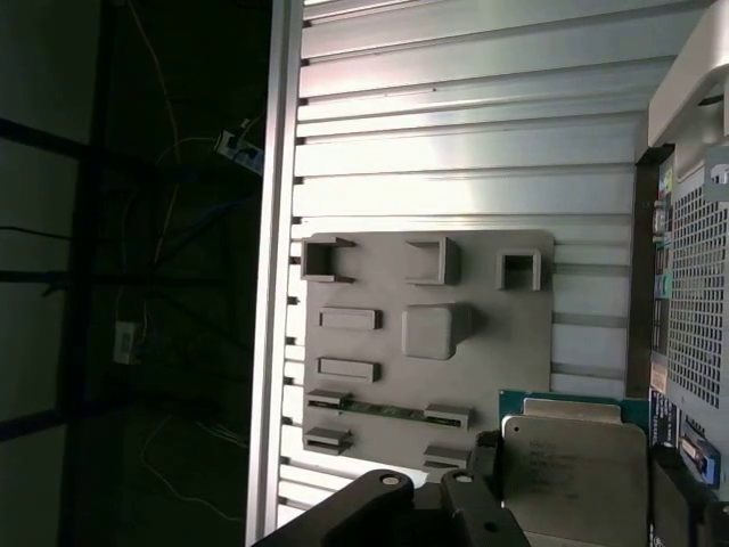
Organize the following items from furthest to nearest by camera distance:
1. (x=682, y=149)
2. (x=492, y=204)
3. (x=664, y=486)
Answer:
(x=492, y=204)
(x=682, y=149)
(x=664, y=486)

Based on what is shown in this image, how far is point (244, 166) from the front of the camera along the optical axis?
4.613ft

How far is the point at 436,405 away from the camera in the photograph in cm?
35.5

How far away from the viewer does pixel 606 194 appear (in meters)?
0.324

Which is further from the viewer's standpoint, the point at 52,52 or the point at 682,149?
the point at 52,52

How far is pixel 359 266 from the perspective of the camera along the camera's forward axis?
15.10 inches

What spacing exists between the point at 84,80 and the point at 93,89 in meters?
0.040

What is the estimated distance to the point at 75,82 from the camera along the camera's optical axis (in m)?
1.508

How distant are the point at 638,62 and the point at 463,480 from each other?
33.7 centimetres

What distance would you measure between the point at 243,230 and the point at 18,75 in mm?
796

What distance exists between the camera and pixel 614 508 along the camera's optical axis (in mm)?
143

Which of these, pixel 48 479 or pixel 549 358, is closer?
pixel 549 358

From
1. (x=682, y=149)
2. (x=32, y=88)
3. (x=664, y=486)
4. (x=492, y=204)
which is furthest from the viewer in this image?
(x=32, y=88)

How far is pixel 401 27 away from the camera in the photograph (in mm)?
385

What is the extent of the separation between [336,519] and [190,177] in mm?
1535

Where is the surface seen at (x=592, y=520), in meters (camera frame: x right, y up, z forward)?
(0.075, -0.077, 0.145)

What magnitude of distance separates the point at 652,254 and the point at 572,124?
11.2cm

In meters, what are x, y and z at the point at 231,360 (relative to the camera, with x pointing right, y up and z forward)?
(-0.402, -0.241, 1.389)

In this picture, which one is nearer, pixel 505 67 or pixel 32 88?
pixel 505 67

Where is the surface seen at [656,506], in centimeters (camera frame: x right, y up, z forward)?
(9.0, -6.8, 13.6)

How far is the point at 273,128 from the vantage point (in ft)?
1.370

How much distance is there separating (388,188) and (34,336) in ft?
5.348

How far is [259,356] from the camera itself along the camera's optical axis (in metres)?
0.410
